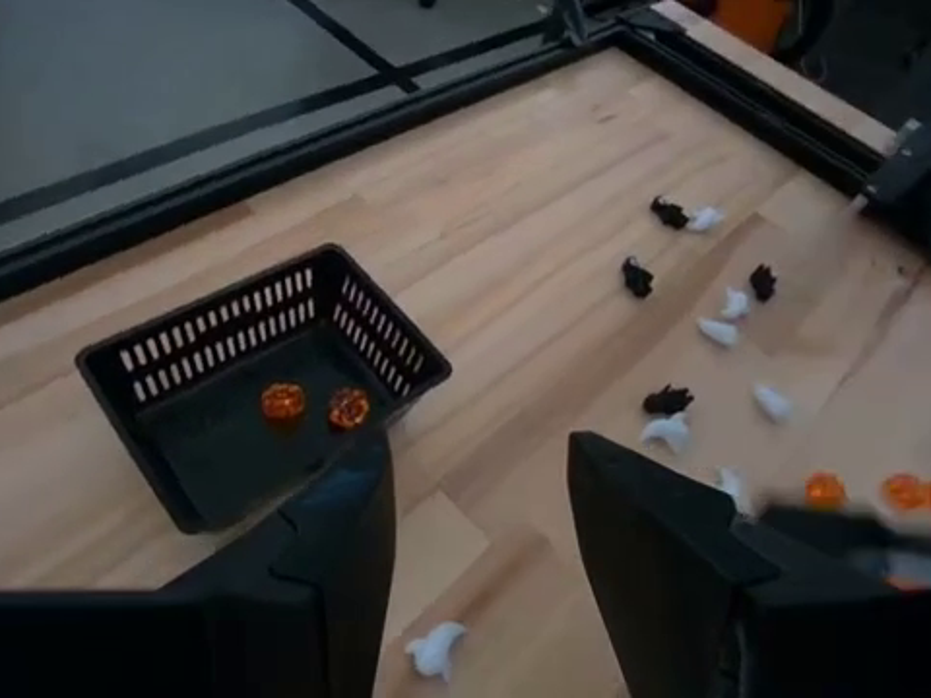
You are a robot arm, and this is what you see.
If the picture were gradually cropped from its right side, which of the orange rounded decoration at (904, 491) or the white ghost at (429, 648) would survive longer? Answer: the white ghost
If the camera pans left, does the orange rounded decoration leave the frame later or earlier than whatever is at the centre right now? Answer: earlier
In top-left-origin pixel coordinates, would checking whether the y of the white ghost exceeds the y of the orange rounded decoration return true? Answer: yes
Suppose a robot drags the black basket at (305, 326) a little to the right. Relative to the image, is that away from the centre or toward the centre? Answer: toward the centre
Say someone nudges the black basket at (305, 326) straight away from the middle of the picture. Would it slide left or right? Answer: left
